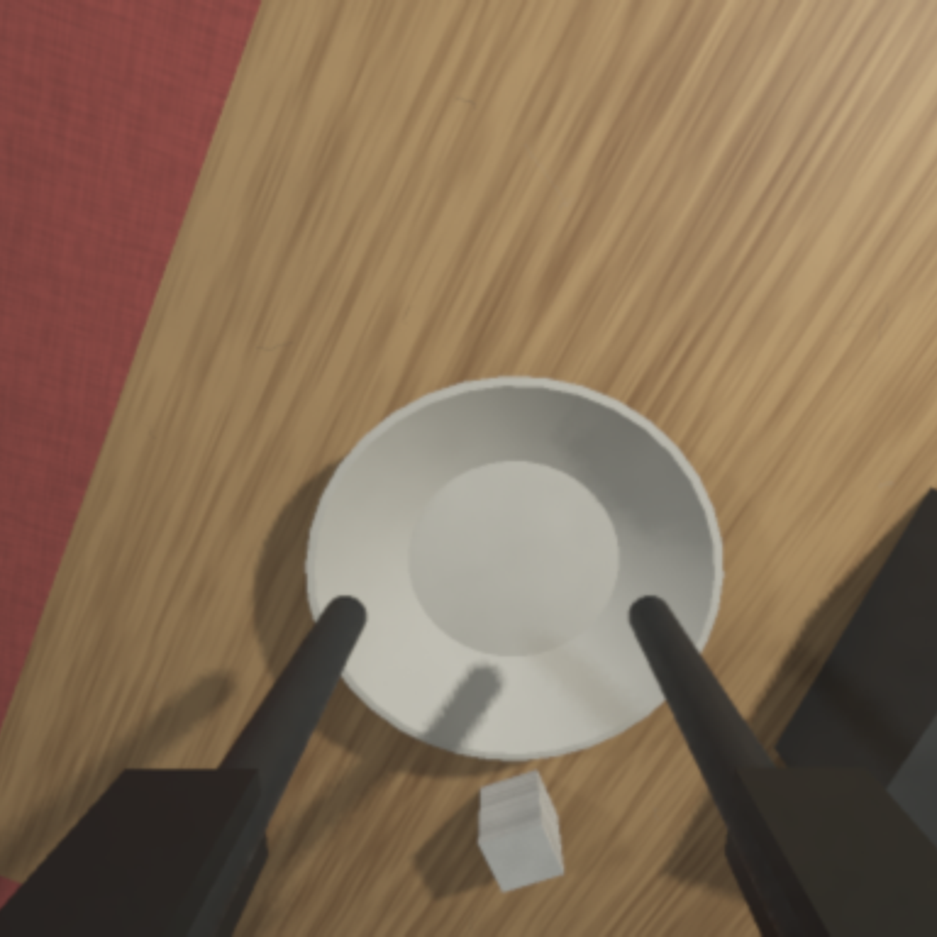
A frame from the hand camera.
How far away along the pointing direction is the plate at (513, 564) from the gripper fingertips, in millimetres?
Around 47 mm to go.
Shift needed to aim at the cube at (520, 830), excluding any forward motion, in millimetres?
You'd go 9 mm to the right and 112 mm down.
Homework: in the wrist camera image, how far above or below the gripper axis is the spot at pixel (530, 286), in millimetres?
Offset is 103 mm up.
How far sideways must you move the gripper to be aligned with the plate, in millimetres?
I'd say 6 mm to the right.
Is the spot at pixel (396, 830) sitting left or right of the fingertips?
left
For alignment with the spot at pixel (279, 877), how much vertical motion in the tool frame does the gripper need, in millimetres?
Estimate: 172 mm down.
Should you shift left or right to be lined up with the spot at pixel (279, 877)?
The spot at pixel (279, 877)? left.
